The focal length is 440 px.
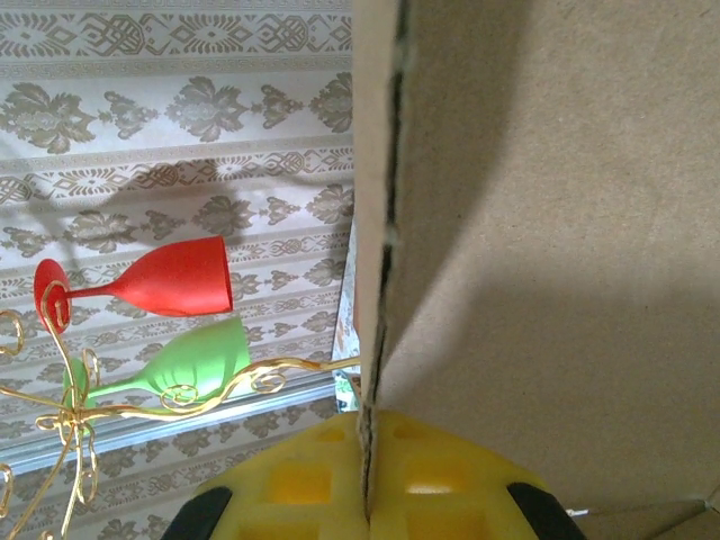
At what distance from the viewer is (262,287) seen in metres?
0.653

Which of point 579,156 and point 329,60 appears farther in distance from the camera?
point 329,60

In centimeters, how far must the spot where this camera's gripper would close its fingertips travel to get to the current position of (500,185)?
7.3

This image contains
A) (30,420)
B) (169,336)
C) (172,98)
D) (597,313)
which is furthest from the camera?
(30,420)

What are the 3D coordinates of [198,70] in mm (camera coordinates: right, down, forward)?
(-145, -175, 383)

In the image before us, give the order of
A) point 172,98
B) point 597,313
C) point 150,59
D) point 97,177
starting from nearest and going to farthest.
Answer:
point 597,313, point 150,59, point 172,98, point 97,177

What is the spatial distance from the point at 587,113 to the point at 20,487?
3.349 ft

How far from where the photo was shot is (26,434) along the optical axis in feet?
2.498

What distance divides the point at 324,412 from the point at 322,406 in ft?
0.042

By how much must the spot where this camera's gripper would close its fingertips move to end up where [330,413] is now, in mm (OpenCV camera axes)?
(-71, 265, 825)

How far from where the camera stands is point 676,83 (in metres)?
0.117

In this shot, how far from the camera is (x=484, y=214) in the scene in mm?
121

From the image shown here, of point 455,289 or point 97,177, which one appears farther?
point 97,177

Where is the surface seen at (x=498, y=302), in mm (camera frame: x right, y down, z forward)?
(42, 10, 135)

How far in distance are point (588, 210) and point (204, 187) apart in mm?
436

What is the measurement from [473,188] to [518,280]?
0.114ft

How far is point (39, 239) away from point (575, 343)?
530 mm

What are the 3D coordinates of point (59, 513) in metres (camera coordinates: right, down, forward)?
(-0.525, 0.421, 0.750)

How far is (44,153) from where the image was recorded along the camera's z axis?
398 mm

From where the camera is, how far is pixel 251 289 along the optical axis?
2.129 feet

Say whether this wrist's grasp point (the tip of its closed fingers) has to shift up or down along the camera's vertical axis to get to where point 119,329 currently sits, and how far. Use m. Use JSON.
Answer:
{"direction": "down", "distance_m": 0.049}

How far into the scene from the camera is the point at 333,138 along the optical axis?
0.484 meters

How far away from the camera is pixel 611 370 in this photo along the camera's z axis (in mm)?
160

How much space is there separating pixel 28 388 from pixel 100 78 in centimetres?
54.1

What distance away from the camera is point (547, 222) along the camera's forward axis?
127 millimetres

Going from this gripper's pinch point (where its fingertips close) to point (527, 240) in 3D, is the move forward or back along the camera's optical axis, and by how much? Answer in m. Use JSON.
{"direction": "forward", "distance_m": 0.034}

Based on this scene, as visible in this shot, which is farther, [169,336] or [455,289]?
[169,336]
